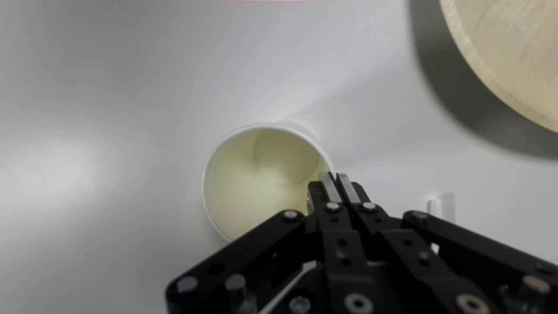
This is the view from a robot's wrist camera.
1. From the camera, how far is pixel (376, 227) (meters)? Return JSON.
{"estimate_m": 0.112}
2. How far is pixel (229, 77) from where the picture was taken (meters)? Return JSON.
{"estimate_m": 0.238}
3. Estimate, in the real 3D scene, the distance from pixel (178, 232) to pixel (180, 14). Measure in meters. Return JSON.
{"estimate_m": 0.197}
